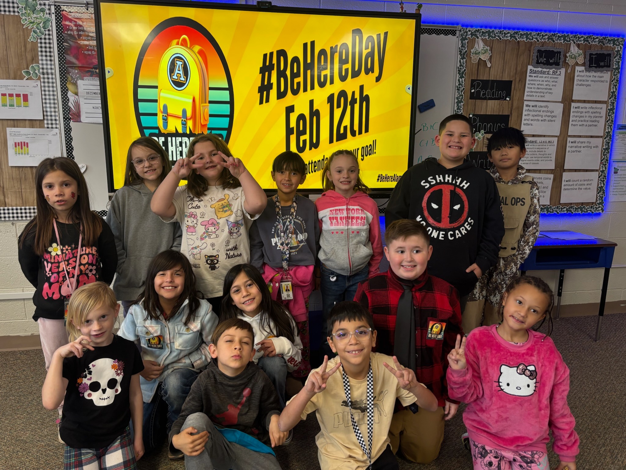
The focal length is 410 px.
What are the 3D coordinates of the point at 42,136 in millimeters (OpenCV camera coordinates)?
(-1754, -636, 2691)

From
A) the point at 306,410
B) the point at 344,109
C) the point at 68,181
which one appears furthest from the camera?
the point at 344,109

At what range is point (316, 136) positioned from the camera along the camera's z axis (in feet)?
9.31

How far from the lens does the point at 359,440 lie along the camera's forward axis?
152 centimetres

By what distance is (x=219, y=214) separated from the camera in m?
2.07

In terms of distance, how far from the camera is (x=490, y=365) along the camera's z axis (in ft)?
5.16

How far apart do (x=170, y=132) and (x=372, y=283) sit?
1.69 m

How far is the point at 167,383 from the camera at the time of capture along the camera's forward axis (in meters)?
1.80

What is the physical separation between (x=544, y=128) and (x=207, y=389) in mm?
3118

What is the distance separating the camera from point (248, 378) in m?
1.63

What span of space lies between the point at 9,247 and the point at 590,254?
13.5ft

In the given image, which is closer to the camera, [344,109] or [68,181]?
[68,181]

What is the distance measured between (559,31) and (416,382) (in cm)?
313

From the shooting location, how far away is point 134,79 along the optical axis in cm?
256

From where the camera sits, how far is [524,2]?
10.2ft

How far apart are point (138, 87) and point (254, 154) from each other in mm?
817

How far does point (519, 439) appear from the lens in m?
1.52

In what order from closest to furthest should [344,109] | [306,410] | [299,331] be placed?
[306,410] < [299,331] < [344,109]

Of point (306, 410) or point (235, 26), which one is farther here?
point (235, 26)

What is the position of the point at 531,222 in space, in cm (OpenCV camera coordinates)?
(128, -7, 242)

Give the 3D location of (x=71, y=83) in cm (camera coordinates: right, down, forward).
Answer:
(-154, -97, 265)

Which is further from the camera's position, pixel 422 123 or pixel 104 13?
pixel 422 123

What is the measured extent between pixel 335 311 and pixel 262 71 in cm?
182
